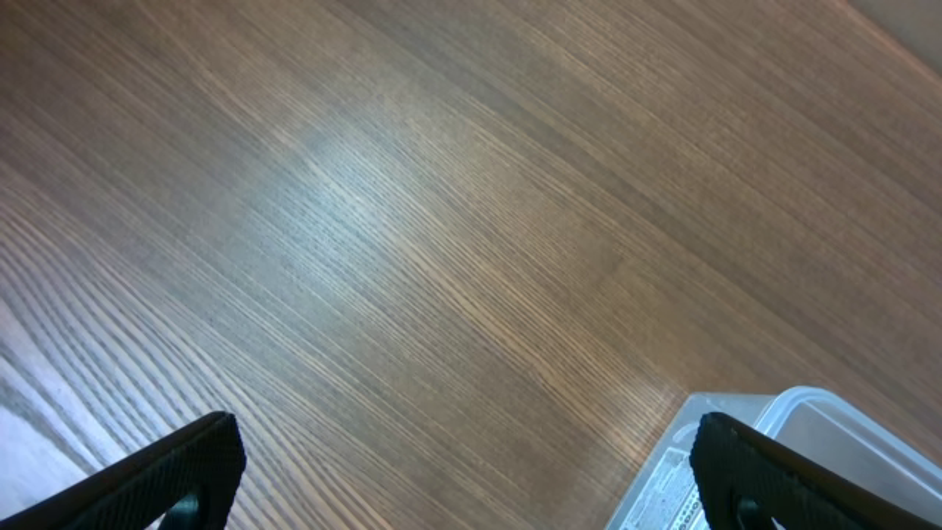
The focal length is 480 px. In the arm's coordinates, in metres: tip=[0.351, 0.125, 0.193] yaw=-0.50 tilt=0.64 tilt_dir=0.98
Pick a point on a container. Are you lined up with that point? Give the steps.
Container: at (805, 404)
Spot straight below the gripper: (445, 380)
Gap right in the picture ≈ 0.174 m
Gap up in the picture ≈ -0.005 m
Picture right, in the arm's axes = (cos(yaw), sin(yaw)) = (cos(-0.50), sin(-0.50)) = (0.878, -0.479)
Picture up, in the arm's axes = (-sin(yaw), cos(yaw)) = (0.479, 0.878)
Move = gap right × picture right + gap up × picture up = 0.174 × (0.878, -0.479) + (-0.005) × (0.479, 0.878) = (0.150, -0.088) m
Goal = tip + move = (0.351, 0.125) + (0.150, -0.088) = (0.501, 0.037) m
Length of the move = √(0.150² + (-0.088)²) = 0.174 m
Lined up (within 0.02 m)? 0.174 ≥ 0.02, so no
